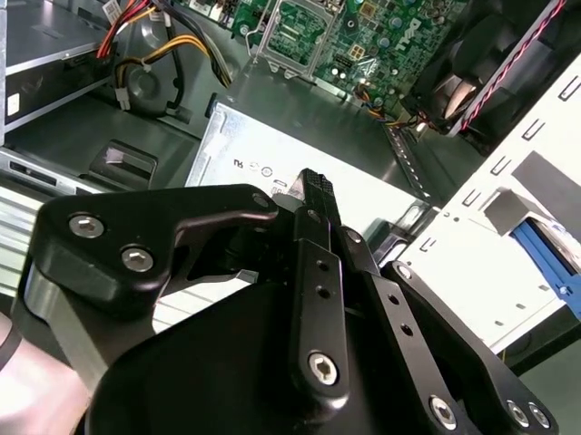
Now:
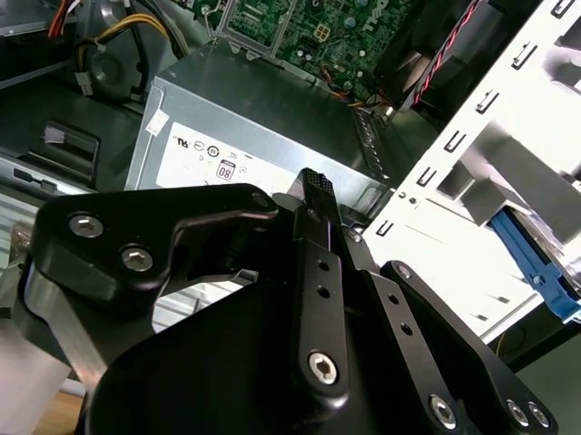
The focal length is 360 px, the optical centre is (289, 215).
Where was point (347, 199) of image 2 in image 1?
[390, 216]
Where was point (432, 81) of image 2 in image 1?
[481, 109]
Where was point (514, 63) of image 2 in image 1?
[561, 95]
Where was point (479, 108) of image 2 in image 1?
[526, 135]
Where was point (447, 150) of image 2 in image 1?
[492, 174]
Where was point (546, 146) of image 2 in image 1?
[567, 159]
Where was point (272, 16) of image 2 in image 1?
[308, 36]
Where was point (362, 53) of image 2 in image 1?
[395, 71]
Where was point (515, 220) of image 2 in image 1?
[538, 231]
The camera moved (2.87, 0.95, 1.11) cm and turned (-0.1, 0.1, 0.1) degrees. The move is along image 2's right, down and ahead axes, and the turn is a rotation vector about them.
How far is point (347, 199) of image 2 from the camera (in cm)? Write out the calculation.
Match in image 1: (390, 216)
Lens distortion: small
Without the rotation = (390, 216) rotated by (0.1, -0.1, -0.1) degrees = (389, 215)
Shift in x = 389 - 347 = 42 px
Pixels from centre = 389 - 289 = 100 px
Depth = (focal length * move right - pixels from centre * move ahead) / shift = (360 * 2.87 - 100 * 1.11) / 42 = (1033.2 - 111) / 42 = 922.2 / 42 = 22.0 cm
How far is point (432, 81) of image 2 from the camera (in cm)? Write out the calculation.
Match in image 1: (481, 109)
Lens distortion: small
Without the rotation = (481, 109) rotated by (0.1, -0.1, -0.1) degrees = (480, 108)
Shift in x = 480 - 432 = 48 px
Pixels from centre = 480 - 289 = 191 px
Depth = (focal length * move right - pixels from centre * move ahead) / shift = (360 * 2.87 - 191 * 1.11) / 48 = (1033.2 - 212.01) / 48 = 821.19 / 48 = 17.1 cm
